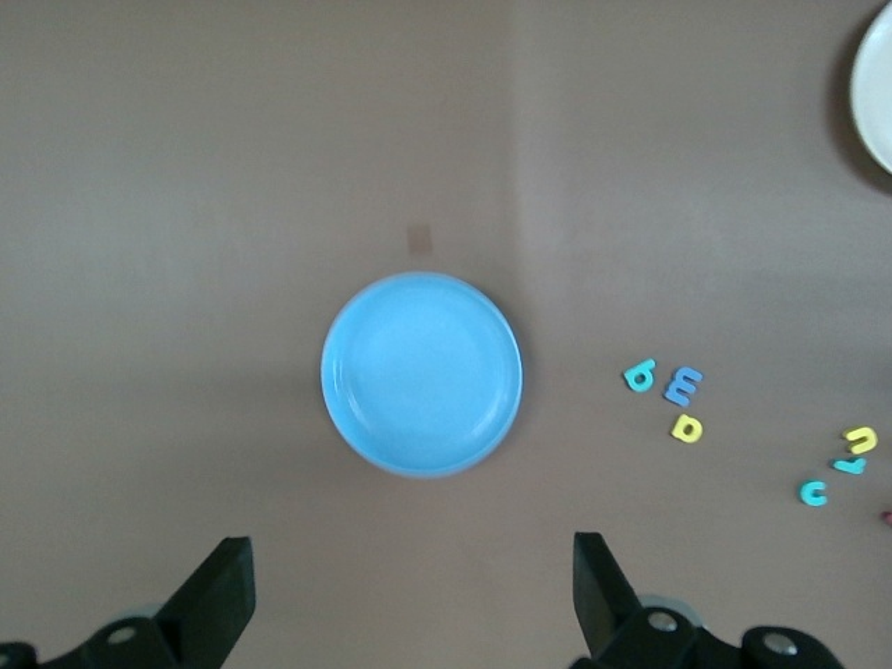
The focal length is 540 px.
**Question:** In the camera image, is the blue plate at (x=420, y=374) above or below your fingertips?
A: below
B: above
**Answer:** B

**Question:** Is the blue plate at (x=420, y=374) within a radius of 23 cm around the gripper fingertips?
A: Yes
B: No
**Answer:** B

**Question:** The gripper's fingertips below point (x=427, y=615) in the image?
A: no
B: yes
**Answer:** A

